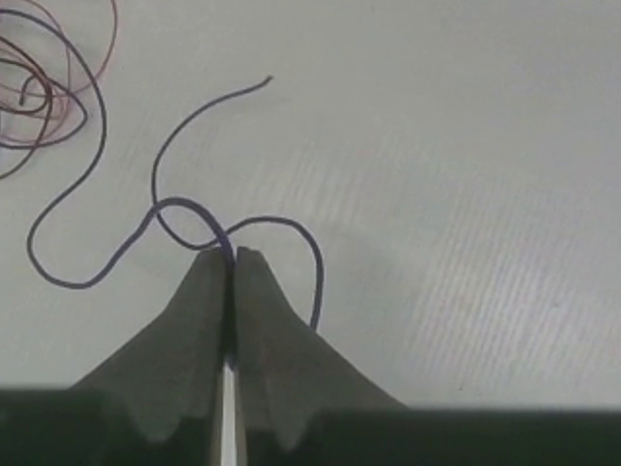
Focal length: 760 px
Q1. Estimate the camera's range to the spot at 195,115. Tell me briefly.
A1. The z-distance from the camera to the spot at 195,115 is 14.1 in.

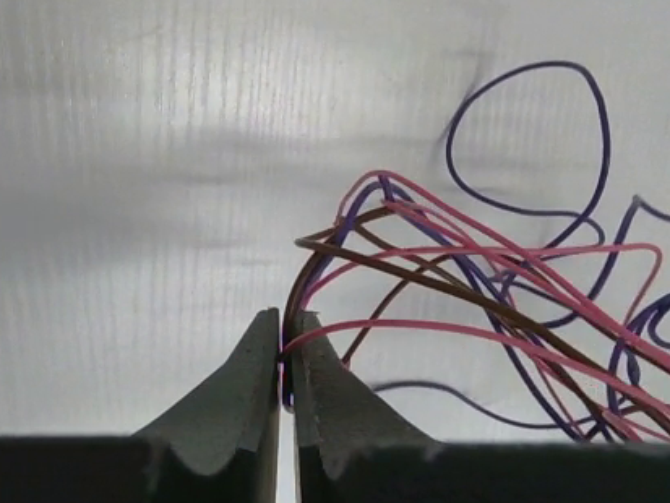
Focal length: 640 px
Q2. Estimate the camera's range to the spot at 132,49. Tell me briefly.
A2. The z-distance from the camera to the spot at 132,49 is 6.6 in.

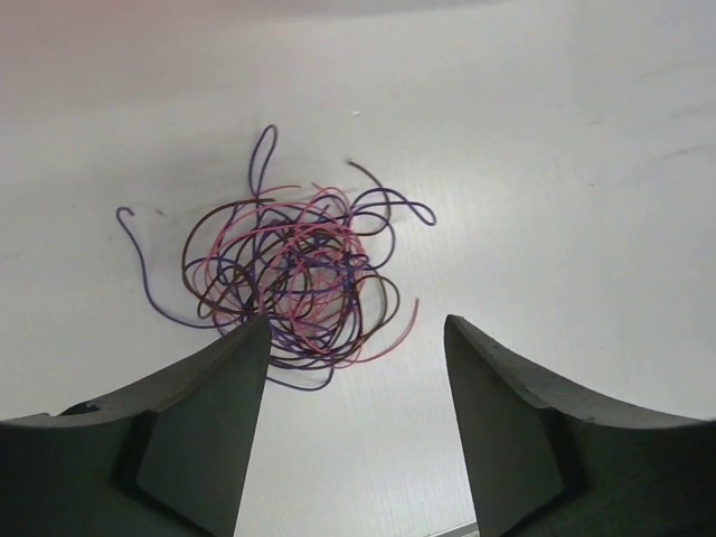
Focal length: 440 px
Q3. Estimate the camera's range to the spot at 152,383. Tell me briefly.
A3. The z-distance from the camera to the spot at 152,383 is 3.6 in.

